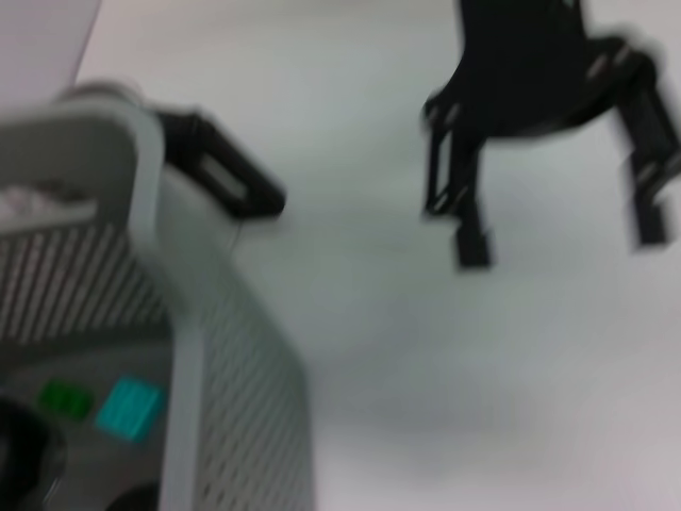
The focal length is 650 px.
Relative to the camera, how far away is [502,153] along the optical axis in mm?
414

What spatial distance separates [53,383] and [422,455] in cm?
22.9

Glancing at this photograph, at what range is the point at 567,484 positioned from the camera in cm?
30.2

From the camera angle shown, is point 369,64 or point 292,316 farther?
point 369,64

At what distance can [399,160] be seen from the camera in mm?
436

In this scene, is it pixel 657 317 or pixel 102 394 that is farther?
pixel 102 394

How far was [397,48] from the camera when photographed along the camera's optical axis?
496 mm

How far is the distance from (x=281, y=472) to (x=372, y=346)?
4.24 inches

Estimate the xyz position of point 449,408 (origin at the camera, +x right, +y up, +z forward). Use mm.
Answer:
(60, -77, 336)

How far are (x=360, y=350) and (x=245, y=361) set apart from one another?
11.2 cm

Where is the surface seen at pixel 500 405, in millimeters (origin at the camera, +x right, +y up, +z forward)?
(84, -73, 329)

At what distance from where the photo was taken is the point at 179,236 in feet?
0.740

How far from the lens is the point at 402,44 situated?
497 mm

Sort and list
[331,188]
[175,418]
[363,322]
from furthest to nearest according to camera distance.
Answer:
[331,188]
[363,322]
[175,418]

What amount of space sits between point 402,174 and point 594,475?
0.215 meters

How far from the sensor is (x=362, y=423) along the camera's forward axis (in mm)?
345

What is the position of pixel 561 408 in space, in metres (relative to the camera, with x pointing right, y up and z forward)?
(0.111, -0.073, 0.320)

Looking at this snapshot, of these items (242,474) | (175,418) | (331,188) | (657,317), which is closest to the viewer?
(175,418)

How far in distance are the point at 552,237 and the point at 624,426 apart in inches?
4.39

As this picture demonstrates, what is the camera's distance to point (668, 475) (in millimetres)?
291

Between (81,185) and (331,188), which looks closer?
(81,185)

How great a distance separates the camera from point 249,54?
542 millimetres

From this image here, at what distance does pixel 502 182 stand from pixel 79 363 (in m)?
0.288
